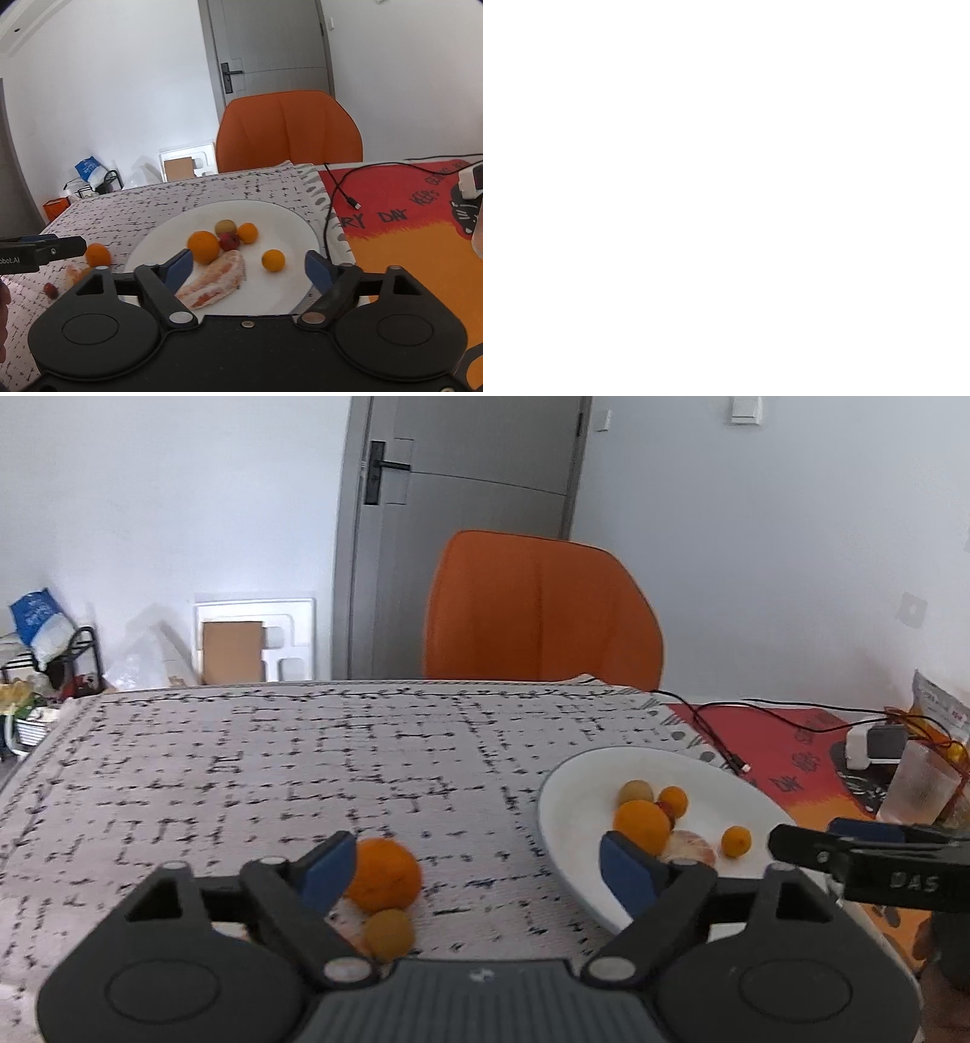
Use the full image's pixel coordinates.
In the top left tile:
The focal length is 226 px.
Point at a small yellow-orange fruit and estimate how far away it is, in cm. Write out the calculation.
Location: (273, 260)
Edges: (261, 260), (285, 260)
Size in the image = 285 - 261 = 24 px
True size ≈ 2.4 cm
Distance from the camera = focal length × true size / size in the image = 226 × 2.4 / 24 = 22.6 cm
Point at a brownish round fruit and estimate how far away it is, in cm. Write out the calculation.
Location: (225, 227)
Edges: (214, 229), (236, 224)
Size in the image = √((236 - 214)² + (229 - 224)²) = 23 px
True size ≈ 2.7 cm
Distance from the camera = focal length × true size / size in the image = 226 × 2.7 / 23 = 26.5 cm
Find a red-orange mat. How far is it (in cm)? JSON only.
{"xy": [407, 241], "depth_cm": 23.6}
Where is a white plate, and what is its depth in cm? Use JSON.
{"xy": [281, 217], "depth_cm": 26.9}
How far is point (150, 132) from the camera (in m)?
1.671
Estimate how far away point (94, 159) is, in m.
1.749
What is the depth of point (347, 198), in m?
0.333
